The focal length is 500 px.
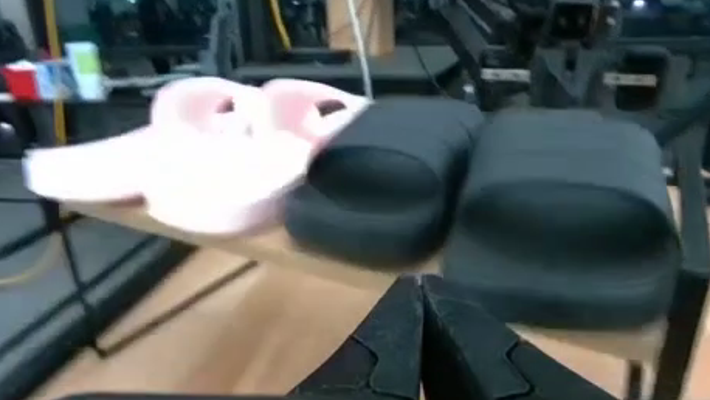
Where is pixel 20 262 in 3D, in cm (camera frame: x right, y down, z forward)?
(-168.4, 31.8, 256.3)

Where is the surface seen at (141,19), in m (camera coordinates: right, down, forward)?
(-1.463, -1.240, 3.507)

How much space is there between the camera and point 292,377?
39.3 centimetres

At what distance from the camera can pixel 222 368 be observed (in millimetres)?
409

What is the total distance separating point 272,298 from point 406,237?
11.90 inches

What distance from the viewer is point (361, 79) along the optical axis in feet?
3.512

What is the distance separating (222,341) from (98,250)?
2506mm

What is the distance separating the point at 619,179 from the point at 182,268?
48.9cm

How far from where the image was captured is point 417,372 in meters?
0.064

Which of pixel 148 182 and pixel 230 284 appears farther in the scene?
pixel 230 284

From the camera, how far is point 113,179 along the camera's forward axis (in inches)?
12.96

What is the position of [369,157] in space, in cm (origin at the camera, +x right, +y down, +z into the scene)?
(0.8, -2.2, 26.2)

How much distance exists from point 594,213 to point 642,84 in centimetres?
39.0

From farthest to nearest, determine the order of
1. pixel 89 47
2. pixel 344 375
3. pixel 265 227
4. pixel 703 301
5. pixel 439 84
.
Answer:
pixel 89 47, pixel 439 84, pixel 265 227, pixel 703 301, pixel 344 375

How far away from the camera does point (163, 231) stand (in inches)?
11.94

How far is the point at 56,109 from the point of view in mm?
2296

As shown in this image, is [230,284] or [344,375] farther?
[230,284]

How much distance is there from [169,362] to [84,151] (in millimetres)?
184

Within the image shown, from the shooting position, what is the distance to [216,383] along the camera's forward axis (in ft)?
1.282

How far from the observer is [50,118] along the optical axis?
7.999 feet

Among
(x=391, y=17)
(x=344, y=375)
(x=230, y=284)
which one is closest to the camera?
(x=344, y=375)

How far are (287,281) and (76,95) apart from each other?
2186mm

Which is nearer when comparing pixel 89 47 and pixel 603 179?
pixel 603 179
